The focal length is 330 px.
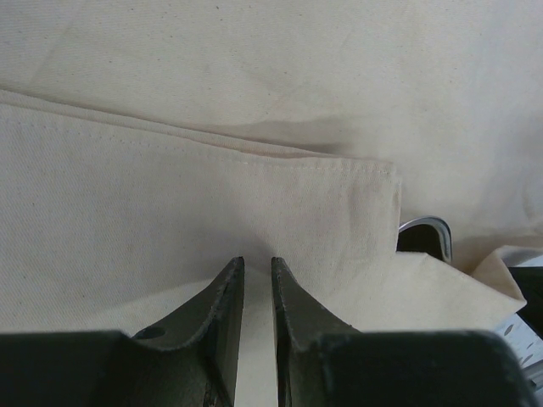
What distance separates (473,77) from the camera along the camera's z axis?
0.640ft

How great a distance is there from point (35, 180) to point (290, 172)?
99 millimetres

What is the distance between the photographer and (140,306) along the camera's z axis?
0.145 meters

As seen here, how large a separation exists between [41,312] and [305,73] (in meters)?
0.152

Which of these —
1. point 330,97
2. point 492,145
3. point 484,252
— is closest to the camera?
point 330,97

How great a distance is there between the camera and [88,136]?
0.410 feet

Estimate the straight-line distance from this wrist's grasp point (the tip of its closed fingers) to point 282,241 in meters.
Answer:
0.014

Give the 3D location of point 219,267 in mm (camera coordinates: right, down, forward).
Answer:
(-27, 28, 153)

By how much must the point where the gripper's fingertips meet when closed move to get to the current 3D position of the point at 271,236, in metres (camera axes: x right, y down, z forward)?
(0.005, -0.010, 0.005)

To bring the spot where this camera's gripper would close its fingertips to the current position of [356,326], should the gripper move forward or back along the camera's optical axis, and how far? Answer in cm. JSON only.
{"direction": "forward", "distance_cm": 3.1}

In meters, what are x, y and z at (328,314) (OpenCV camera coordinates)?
(0.013, 0.028, 0.084)

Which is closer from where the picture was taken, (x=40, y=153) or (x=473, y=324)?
(x=40, y=153)

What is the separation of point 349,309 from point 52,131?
15.3 centimetres

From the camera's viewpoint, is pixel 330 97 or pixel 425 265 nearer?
pixel 330 97

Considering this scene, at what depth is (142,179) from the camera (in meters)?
0.134

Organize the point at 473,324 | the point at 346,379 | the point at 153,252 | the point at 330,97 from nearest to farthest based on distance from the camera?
the point at 346,379 < the point at 153,252 < the point at 330,97 < the point at 473,324

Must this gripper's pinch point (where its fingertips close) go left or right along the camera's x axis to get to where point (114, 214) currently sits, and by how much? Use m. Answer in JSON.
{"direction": "left", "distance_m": 0.058}

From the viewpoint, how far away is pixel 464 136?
0.216 meters

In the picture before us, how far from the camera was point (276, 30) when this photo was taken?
0.462 feet

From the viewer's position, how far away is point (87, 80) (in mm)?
124

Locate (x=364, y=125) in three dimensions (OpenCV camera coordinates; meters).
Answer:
(0.048, -0.044, 0.182)

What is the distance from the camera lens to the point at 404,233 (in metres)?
0.183

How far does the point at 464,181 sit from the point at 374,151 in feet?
0.306

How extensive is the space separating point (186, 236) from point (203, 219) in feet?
0.036

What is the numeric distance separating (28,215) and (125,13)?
0.082 metres

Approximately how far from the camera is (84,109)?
0.127 m

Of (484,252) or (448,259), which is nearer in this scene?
(448,259)
